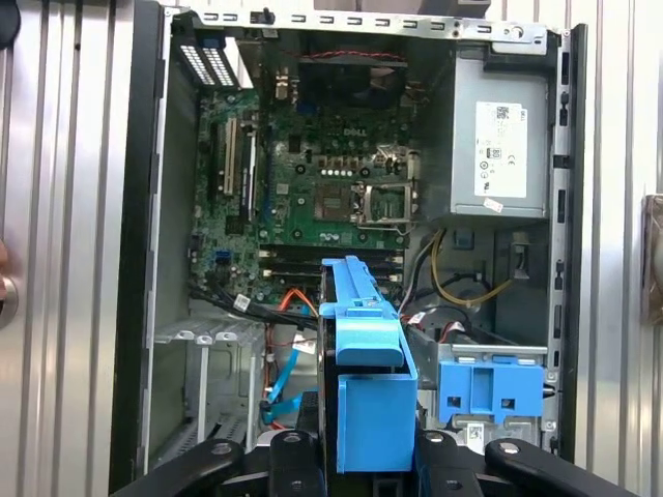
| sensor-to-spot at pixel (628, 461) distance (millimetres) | 495 |
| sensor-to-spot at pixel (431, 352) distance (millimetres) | 344 |
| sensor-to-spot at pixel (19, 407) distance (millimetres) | 481 |
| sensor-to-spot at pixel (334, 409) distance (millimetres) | 114 |
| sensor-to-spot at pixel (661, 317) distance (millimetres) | 485 |
